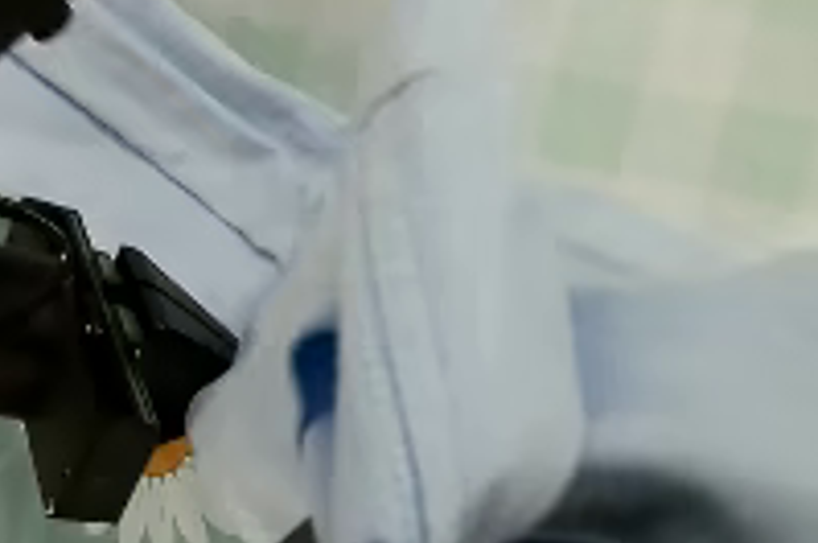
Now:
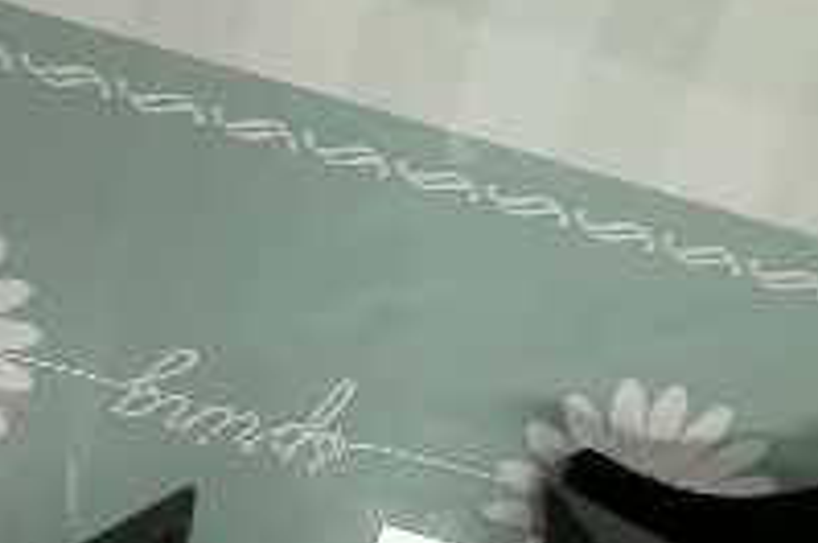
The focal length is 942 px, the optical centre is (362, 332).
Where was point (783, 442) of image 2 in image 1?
out of view
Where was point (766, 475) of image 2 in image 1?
out of view
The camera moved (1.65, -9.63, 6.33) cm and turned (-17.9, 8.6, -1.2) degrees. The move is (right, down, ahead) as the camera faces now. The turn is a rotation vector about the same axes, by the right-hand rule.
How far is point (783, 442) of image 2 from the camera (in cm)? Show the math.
In image 1: out of view, so can't triangulate
Depth by eye ≈ 39.6 cm
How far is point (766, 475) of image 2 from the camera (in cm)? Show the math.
In image 1: out of view, so can't triangulate
Depth by eye ≈ 40.0 cm
